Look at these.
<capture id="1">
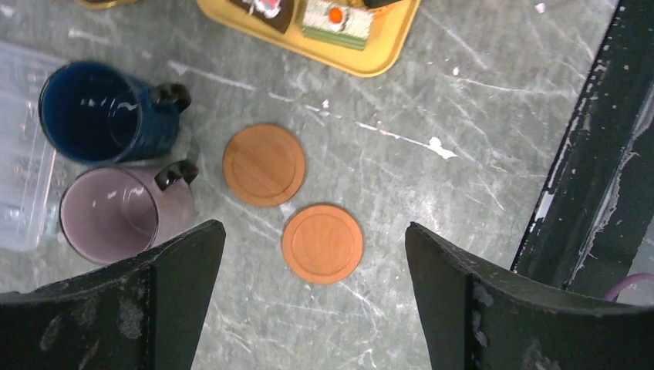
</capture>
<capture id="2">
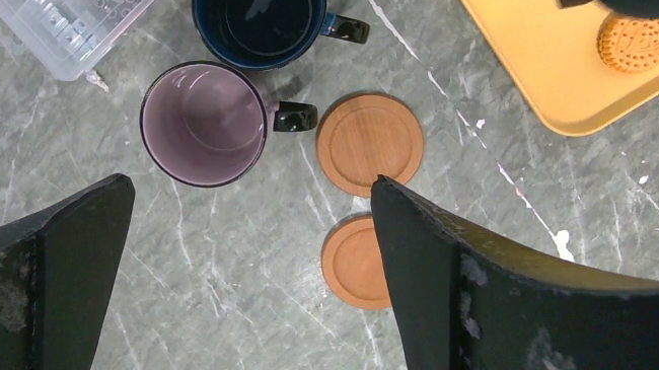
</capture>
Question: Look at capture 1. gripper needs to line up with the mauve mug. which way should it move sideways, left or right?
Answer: Left.

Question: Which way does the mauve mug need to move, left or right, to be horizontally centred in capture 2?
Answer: Right.

